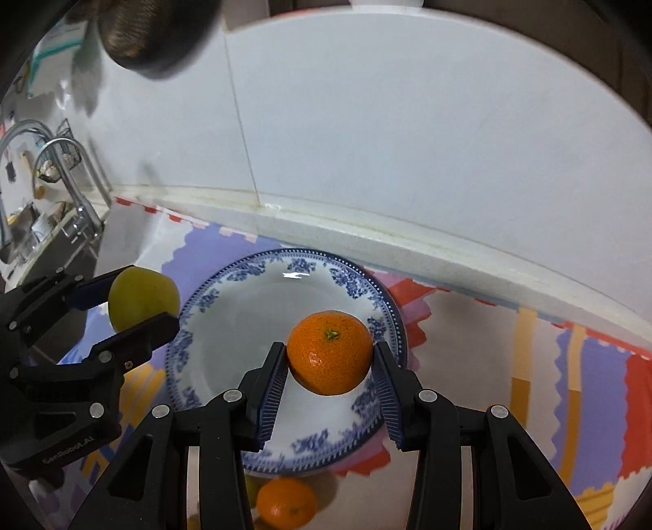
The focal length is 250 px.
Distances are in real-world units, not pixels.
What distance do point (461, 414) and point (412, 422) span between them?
1.9cm

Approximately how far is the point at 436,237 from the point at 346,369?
6.58 inches

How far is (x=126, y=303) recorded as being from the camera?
0.338ft

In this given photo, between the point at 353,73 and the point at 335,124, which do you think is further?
the point at 335,124

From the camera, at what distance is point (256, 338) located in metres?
0.218

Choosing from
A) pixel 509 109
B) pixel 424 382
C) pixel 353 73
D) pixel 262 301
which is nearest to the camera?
pixel 509 109

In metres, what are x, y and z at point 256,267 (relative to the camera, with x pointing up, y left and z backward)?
(0.014, 0.078, -0.261)

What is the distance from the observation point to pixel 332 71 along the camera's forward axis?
138 mm

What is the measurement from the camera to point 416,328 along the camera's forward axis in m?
0.218

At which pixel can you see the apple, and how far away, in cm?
(142, 298), 10.9 cm

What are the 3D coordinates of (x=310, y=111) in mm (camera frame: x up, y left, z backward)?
(138, 16, -170)

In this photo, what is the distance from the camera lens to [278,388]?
0.309 ft

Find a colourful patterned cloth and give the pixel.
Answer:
(571, 387)

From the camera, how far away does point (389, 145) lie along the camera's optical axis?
0.561ft

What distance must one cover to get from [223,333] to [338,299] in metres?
0.115

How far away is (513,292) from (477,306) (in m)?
0.042

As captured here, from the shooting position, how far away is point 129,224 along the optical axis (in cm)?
28.1

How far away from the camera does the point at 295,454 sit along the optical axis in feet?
0.484

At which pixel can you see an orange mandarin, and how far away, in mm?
(330, 353), 101 mm

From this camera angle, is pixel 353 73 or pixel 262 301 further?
pixel 262 301
